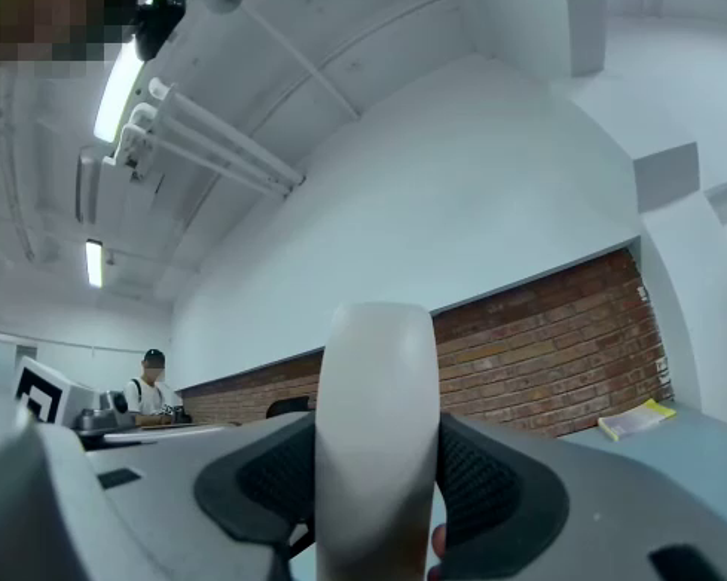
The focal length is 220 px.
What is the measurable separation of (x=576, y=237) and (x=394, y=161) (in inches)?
40.38

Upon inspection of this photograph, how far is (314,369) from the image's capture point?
1421mm

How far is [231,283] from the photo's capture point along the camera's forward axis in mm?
2165

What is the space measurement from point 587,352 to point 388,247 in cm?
101.1

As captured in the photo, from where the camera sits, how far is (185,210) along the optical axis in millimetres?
2202

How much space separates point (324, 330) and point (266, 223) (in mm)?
1283

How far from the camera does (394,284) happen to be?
3.439ft

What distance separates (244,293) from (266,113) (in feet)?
4.92

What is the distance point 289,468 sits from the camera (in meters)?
0.06

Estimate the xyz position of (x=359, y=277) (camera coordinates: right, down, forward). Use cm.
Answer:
(-2.4, -7.2, 118.6)

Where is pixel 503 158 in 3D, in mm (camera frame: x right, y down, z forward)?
(633, -632, 855)

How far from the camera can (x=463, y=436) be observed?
2.44 inches

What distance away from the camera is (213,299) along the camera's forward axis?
2.43 meters

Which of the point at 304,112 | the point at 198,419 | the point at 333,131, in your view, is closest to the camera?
the point at 304,112

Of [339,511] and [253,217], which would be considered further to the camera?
[253,217]

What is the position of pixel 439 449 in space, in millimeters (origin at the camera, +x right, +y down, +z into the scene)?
(30, 66, 76)

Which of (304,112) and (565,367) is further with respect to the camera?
(304,112)

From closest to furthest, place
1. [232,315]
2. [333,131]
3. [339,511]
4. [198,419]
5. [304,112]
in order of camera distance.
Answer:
[339,511]
[304,112]
[333,131]
[232,315]
[198,419]

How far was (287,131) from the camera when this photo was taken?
64.04 inches

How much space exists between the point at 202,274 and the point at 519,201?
363.9 cm

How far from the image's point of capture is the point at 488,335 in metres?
0.87

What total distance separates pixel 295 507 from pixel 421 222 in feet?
3.62

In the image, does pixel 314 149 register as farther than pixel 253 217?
No
